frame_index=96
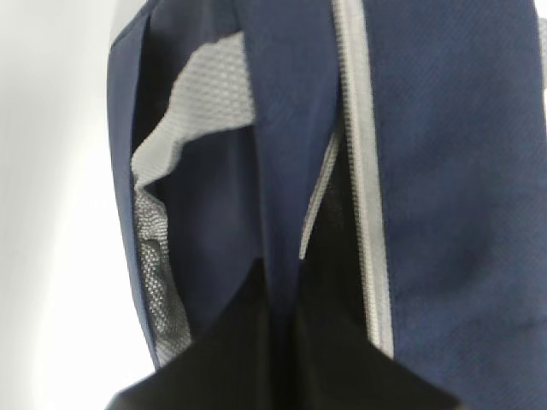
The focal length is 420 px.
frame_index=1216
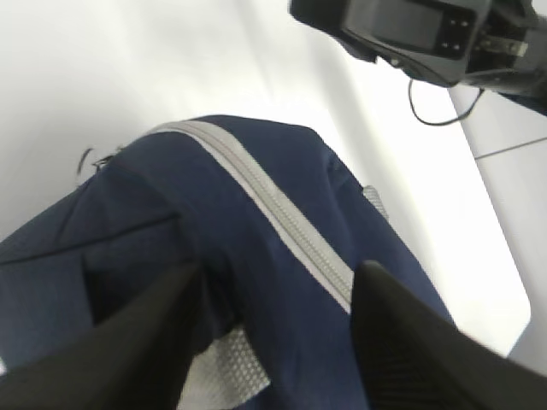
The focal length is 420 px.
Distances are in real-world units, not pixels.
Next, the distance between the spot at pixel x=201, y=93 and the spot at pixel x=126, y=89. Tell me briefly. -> roughly 7.1 cm
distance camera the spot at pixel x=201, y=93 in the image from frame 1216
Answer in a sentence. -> The camera is 40.0 cm from the spot at pixel x=201, y=93 in the image from frame 1216.
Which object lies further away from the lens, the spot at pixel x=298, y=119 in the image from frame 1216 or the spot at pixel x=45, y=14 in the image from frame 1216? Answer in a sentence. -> I'd go with the spot at pixel x=298, y=119 in the image from frame 1216.
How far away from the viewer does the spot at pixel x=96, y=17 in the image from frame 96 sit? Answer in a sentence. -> The depth is 29.9 cm.
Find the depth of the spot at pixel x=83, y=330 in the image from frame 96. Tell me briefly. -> Close to 31.0 cm.
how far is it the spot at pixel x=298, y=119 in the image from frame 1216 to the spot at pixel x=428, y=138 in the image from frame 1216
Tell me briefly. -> Best guess: 23.5 cm.
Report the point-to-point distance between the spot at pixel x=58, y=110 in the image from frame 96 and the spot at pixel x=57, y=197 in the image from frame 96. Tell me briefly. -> 6.1 cm or so.
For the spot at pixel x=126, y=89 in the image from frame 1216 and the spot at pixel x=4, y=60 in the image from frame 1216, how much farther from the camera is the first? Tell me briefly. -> About 5.1 cm.
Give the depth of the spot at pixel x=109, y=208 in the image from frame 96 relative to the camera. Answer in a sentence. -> Its depth is about 30.9 cm.
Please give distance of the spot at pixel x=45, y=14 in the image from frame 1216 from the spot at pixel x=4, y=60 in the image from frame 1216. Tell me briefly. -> Estimated: 5.1 cm.
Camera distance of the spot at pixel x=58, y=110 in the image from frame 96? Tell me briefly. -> Around 29.8 cm.
